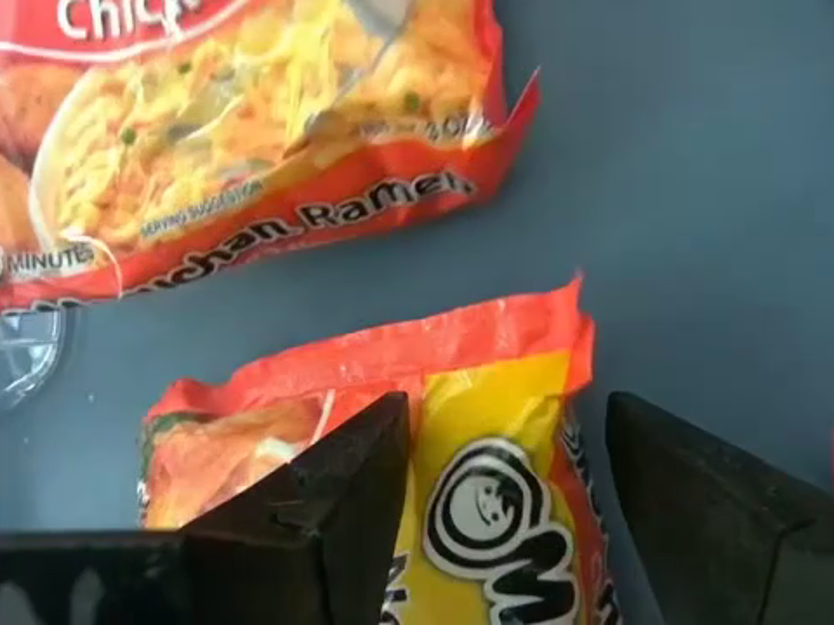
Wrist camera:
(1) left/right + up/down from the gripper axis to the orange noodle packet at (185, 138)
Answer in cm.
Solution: left: 6.2, up: 5.1
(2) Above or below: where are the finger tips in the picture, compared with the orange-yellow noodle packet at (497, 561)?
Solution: Above.
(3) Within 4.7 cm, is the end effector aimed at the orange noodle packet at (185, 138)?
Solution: No.
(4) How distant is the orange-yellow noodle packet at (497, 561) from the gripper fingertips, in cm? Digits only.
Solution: 2.8
